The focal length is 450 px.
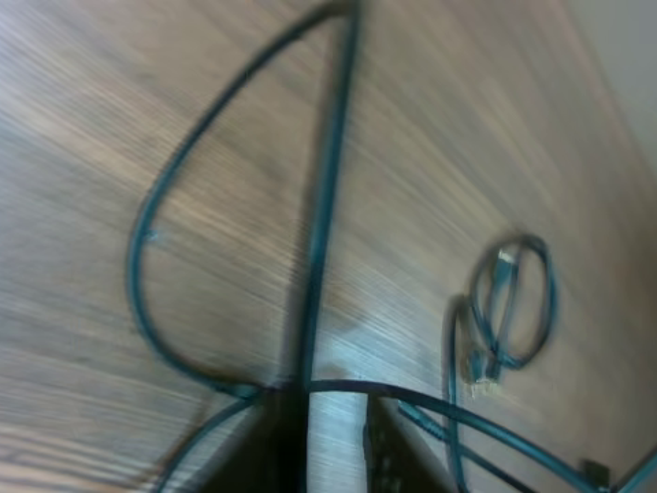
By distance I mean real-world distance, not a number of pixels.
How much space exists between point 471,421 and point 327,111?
30.7 centimetres

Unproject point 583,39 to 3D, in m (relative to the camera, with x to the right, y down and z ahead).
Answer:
(0.277, -0.225, 0.474)

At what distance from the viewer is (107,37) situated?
211mm

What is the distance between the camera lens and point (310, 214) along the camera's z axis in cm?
28.6

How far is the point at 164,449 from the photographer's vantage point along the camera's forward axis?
242mm

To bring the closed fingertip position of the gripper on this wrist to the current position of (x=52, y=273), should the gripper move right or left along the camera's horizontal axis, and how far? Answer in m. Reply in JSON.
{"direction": "left", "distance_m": 0.128}

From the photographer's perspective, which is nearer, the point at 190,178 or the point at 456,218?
the point at 190,178

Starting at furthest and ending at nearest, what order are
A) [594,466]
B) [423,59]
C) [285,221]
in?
[594,466] > [423,59] > [285,221]

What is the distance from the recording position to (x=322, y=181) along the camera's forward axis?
29.0 centimetres

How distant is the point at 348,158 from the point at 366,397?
0.174 metres

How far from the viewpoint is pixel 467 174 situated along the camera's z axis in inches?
14.83

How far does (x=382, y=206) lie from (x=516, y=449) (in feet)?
1.055

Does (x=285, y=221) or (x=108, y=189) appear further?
(x=285, y=221)

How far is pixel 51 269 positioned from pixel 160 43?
0.123 meters

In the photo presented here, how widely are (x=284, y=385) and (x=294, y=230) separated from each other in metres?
0.099

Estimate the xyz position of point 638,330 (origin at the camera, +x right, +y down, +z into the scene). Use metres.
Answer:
(0.452, 0.123, 0.635)

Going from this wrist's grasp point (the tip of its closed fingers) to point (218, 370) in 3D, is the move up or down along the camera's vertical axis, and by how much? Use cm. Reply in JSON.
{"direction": "down", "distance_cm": 3.8}

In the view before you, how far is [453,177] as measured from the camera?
1.201 feet

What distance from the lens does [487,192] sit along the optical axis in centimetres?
39.6

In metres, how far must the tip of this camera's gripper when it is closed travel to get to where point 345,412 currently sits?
0.238

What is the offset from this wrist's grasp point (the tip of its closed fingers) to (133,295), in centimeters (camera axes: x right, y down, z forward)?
(-10.0, -0.9, 13.2)

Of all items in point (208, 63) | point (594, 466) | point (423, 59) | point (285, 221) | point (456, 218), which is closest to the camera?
point (208, 63)

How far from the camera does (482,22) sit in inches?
14.70

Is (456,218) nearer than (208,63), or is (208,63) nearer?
(208,63)

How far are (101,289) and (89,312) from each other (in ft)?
0.041

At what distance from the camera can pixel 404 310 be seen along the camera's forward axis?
1.128 feet

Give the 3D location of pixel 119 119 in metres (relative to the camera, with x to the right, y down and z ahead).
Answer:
(-0.102, -0.062, 0.217)
